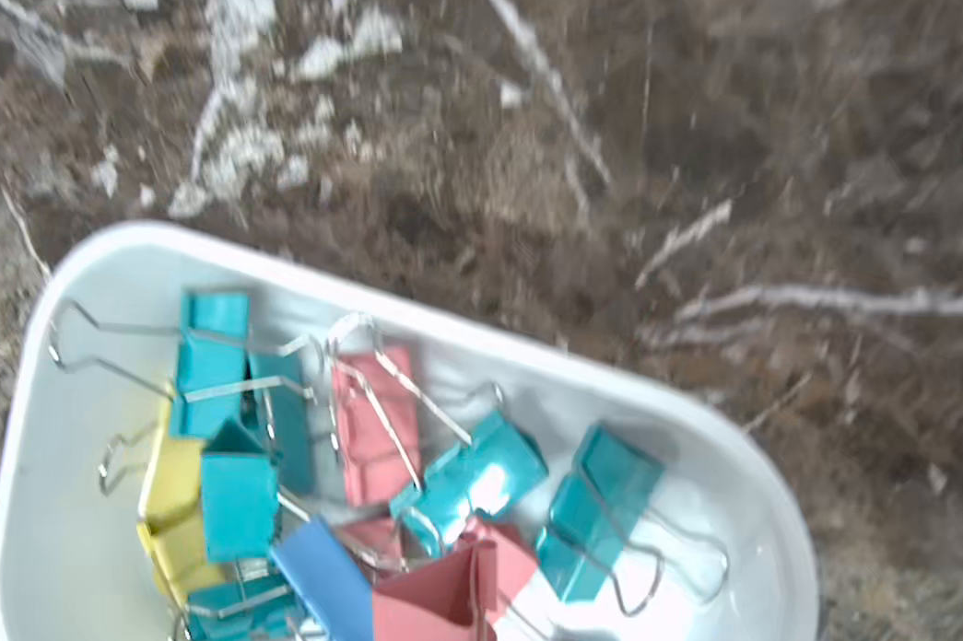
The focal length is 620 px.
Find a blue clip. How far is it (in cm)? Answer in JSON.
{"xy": [490, 470], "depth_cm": 20.6}
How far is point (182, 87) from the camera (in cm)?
26.1
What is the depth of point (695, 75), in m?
0.204
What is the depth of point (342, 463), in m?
0.238
